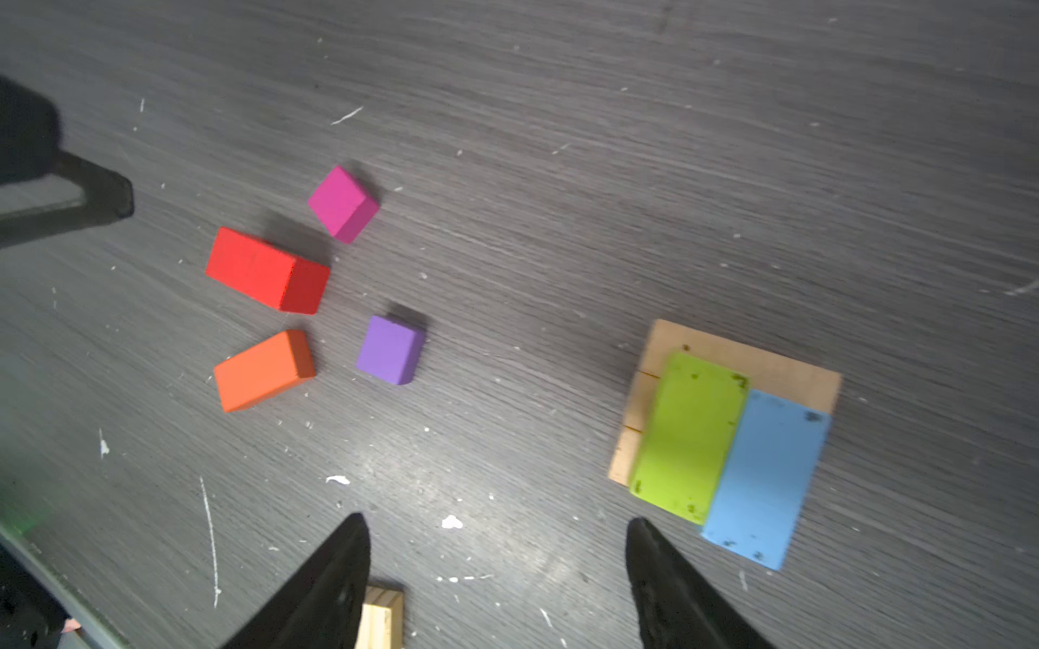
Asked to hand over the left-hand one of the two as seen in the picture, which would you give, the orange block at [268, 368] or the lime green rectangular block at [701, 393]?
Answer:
the orange block
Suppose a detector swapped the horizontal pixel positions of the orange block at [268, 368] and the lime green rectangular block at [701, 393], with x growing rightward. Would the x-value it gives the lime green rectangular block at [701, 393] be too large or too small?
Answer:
too small
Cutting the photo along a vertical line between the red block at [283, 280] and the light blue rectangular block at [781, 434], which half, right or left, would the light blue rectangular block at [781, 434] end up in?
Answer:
right
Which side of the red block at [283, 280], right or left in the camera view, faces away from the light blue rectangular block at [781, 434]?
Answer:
left
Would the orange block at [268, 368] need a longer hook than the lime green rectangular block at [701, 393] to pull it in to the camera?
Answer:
yes
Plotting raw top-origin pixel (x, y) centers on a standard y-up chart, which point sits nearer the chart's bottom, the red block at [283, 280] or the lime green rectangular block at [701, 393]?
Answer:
the red block
